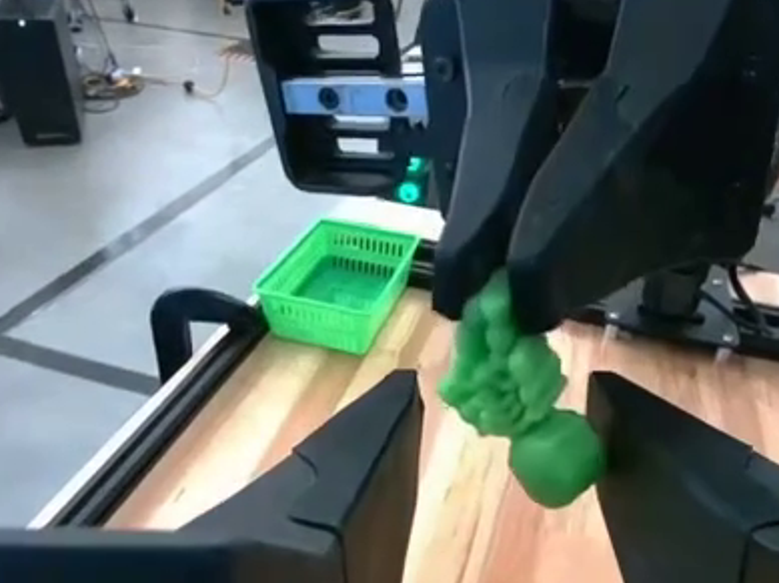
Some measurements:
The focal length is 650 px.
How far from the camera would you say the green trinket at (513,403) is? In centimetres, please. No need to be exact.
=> 9 cm
